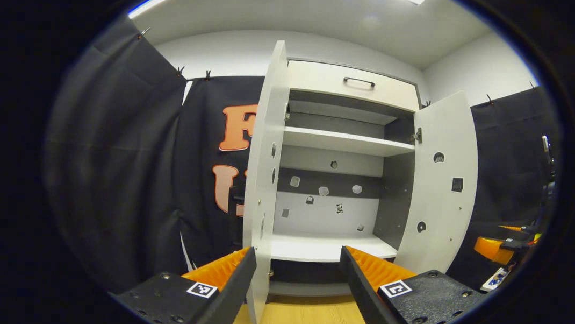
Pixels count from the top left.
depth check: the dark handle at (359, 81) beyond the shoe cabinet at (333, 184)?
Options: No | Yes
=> No
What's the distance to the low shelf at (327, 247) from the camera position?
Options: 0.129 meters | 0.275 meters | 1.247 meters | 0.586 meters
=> 0.586 meters
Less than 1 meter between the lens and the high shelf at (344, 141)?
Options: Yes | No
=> Yes
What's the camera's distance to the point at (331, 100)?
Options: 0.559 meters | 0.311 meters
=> 0.559 meters
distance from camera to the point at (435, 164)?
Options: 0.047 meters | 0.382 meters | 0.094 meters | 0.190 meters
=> 0.382 meters
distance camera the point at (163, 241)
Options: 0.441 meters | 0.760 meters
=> 0.760 meters
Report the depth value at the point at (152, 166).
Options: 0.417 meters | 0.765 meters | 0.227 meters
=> 0.765 meters
